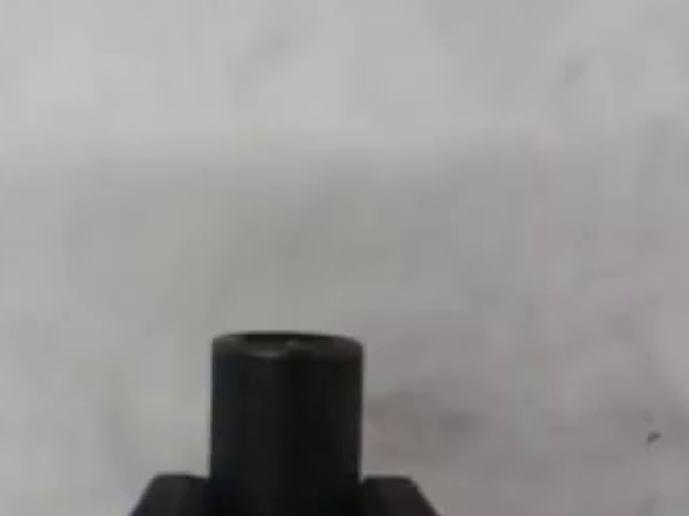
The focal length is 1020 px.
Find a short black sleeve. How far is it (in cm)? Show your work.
Position in the image: (287, 448)
Endpoints: (211, 490), (357, 495)
Size in the image = √((357 - 211)² + (495 - 490)²) = 146 px
Actual size ≈ 1.6 cm
Distance from the camera = focal length · actual size / size in the image = 1020 · 1.6 / 146 = 11.2 cm
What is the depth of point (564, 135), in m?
0.169
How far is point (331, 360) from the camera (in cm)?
10.9
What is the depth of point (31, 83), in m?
0.153
